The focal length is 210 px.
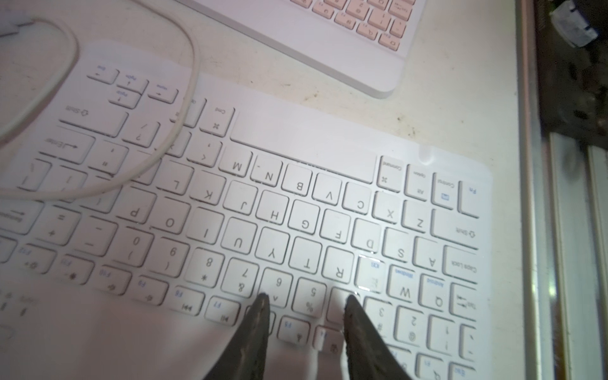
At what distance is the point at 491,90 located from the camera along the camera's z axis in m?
0.150

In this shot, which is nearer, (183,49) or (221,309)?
(221,309)

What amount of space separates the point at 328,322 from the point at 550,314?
0.410ft

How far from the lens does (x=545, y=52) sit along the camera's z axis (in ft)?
0.520

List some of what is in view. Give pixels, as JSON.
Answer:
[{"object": "white cable", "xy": [170, 141]}]

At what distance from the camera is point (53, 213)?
9.6 centimetres

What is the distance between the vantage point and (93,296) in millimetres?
91

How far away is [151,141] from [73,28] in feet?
0.281

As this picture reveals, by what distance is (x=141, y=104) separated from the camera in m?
0.114

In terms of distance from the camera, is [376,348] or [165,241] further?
[165,241]

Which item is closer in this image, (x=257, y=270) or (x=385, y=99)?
(x=257, y=270)

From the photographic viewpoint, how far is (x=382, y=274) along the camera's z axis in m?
0.107

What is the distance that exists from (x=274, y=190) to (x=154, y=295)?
6.9 centimetres

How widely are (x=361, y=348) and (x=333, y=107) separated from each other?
114 mm

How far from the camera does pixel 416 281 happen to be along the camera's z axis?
0.109m

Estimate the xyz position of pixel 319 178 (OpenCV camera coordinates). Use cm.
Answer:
(0.8, -0.5, 11.6)

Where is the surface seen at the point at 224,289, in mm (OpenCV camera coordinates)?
(-37, 44, 97)

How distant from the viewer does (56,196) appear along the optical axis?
0.097 metres
